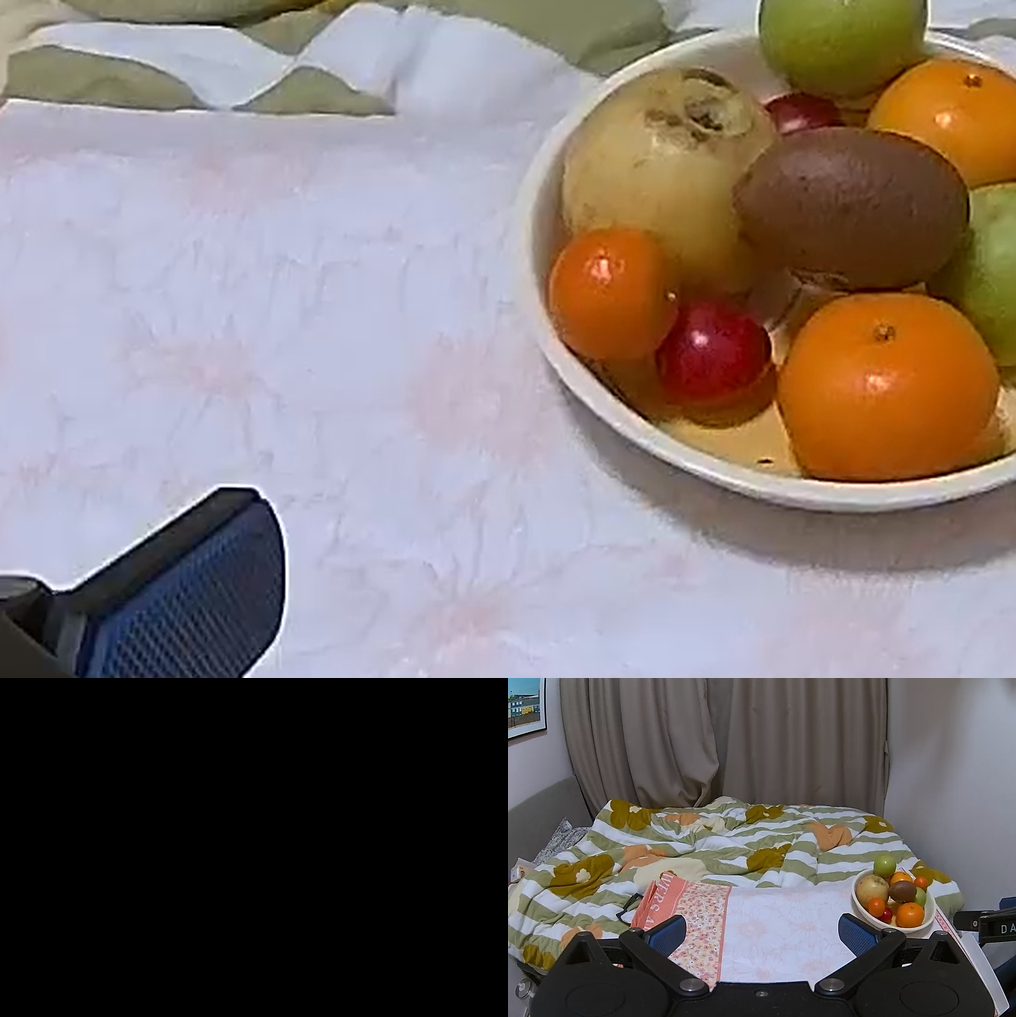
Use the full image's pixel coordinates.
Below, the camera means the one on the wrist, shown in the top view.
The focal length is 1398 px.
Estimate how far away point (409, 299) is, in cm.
44.3
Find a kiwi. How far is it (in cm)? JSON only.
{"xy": [851, 204], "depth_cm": 37.2}
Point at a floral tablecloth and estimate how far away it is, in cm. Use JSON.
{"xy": [337, 333], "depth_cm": 43.2}
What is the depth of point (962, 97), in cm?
43.3
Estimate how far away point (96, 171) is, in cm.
48.9
